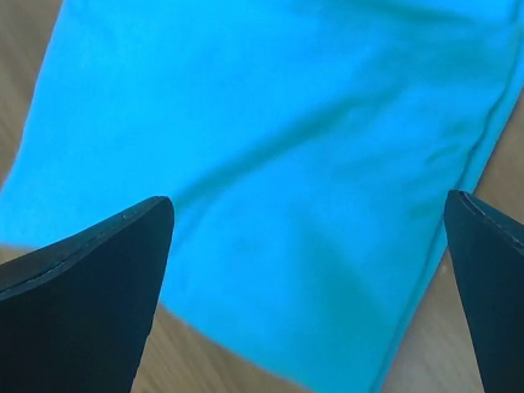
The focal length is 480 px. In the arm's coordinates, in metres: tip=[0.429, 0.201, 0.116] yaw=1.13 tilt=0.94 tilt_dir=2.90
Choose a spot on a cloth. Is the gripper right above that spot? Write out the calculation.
Cloth: pixel (299, 40)
Going straight down, the gripper lands at: (359, 191)
Error right in the picture ~ -0.027 m
Error up in the picture ~ 0.073 m
Picture right, in the arm's axes = (cos(yaw), sin(yaw)) = (cos(1.13), sin(1.13)) = (0.427, 0.904)
Picture up, in the arm's axes = (-sin(yaw), cos(yaw)) = (-0.904, 0.427)
Move = error right * picture right + error up * picture up = -0.027 * (0.427, 0.904) + 0.073 * (-0.904, 0.427) = (-0.078, 0.007) m
Target = tip + move = (0.429, 0.201) + (-0.078, 0.007) = (0.351, 0.208) m
Length of the move = sqrt((-0.078)**2 + 0.007**2) = 0.078 m
Lined up (within 0.02 m)? 0.078 >= 0.02, so no
